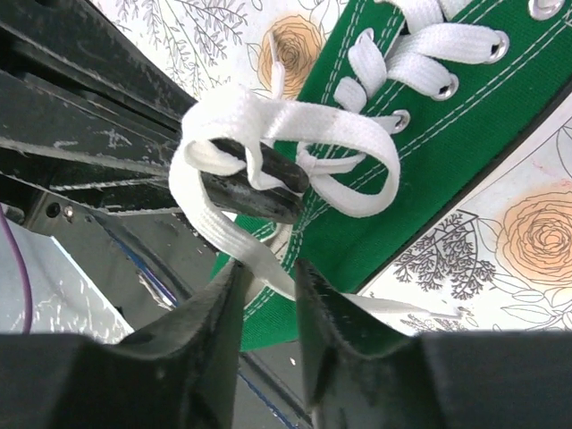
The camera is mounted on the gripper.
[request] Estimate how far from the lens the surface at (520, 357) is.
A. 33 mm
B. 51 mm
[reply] A. 33 mm
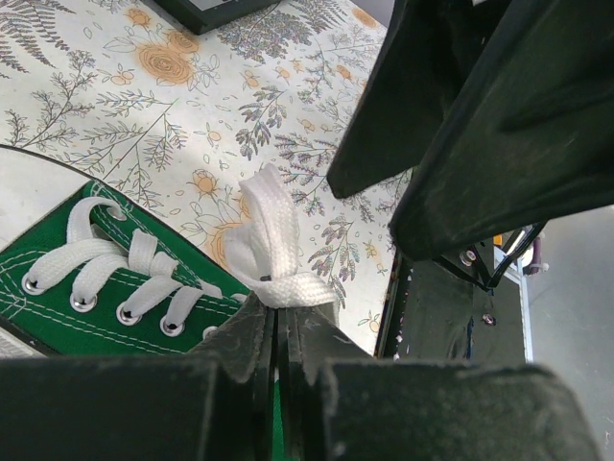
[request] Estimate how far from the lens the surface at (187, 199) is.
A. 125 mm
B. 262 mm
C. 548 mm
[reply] B. 262 mm
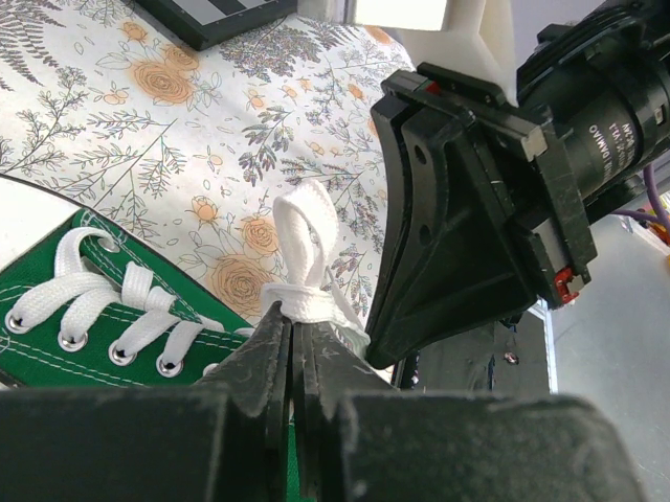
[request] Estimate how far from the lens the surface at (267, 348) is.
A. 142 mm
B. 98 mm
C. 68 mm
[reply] B. 98 mm
